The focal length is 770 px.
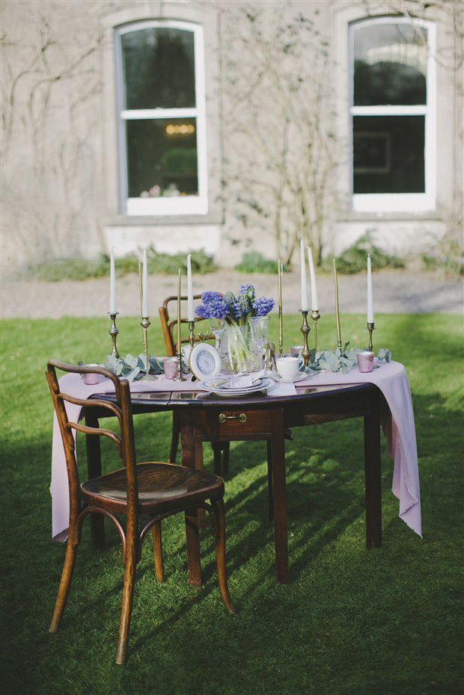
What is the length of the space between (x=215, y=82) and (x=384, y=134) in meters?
2.36

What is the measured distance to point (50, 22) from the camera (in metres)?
9.84

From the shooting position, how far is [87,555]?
3.49 metres

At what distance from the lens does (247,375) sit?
325 cm

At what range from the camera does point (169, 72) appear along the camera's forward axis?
33.4 feet

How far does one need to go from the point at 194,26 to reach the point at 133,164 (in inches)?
75.4

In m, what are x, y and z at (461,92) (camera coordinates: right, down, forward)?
(2.91, -3.24, 9.83)

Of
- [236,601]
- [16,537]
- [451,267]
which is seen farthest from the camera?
[451,267]

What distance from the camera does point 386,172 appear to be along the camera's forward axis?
34.0ft

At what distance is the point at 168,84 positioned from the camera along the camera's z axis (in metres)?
10.2

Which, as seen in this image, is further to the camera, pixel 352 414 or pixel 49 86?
pixel 49 86

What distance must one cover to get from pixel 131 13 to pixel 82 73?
970 mm

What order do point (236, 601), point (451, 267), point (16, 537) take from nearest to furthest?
point (236, 601)
point (16, 537)
point (451, 267)

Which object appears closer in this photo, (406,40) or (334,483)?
(334,483)

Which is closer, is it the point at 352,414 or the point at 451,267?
the point at 352,414

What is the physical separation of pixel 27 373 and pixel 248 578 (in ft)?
12.6

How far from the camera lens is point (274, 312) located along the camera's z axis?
8539 millimetres

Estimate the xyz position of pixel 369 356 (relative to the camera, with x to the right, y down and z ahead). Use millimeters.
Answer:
(582, 40, 3281)

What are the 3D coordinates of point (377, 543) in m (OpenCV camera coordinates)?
(0.65, 0.88, 3.47)

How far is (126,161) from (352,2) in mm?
3489

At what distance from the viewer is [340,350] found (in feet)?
11.5

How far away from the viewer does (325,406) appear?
308 cm

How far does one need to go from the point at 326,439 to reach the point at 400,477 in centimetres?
172
